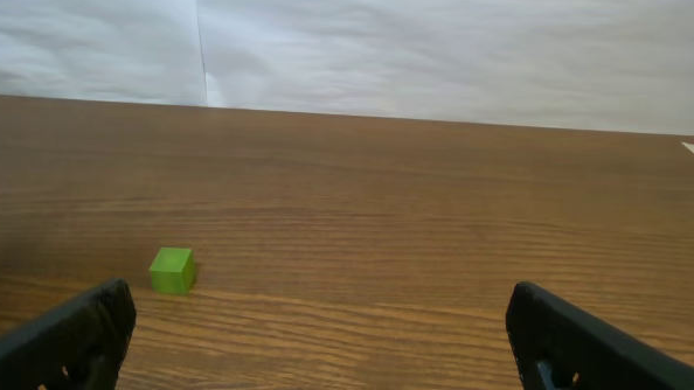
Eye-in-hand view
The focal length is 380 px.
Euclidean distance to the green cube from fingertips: 9 inches
